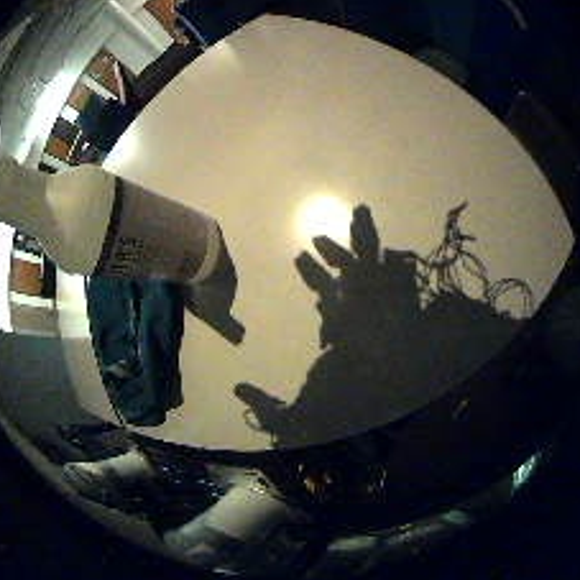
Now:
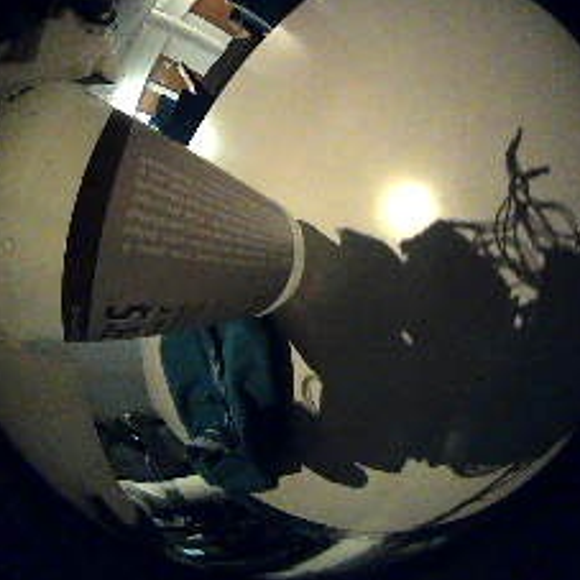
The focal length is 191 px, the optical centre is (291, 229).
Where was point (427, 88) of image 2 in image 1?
[202, 150]
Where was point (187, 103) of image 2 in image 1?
[115, 104]
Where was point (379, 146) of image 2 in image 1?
[175, 183]
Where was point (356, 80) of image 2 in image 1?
[182, 142]
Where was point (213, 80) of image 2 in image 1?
[145, 84]
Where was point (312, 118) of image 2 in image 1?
[161, 163]
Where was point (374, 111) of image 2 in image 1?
[180, 163]
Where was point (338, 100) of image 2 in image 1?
[172, 154]
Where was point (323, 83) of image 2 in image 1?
[172, 139]
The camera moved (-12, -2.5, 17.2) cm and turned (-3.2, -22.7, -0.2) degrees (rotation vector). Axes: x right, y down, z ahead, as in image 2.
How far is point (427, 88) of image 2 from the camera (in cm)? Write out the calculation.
Match in image 1: (202, 150)
Lens distortion: too large to triangulate
Depth: about 9.6 cm
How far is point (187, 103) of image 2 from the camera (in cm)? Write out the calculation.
Match in image 1: (115, 104)
Lens distortion: too large to triangulate
Depth: about 132.0 cm
